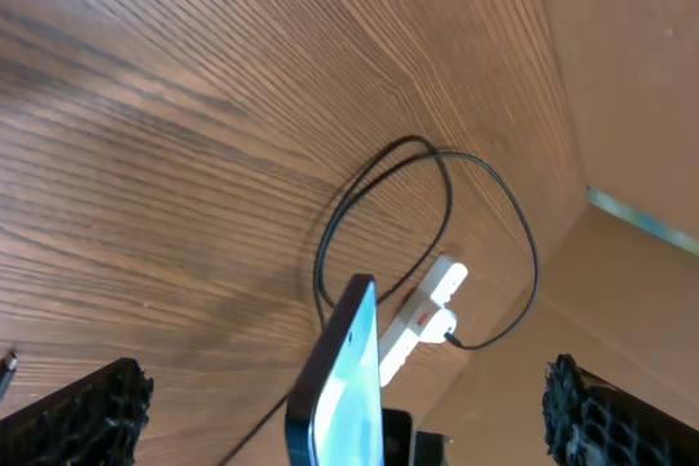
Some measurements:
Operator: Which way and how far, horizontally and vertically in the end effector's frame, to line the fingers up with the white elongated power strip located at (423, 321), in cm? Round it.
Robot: Right by 9 cm, down by 25 cm
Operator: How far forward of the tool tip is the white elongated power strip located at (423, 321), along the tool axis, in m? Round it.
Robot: Roughly 0.35 m
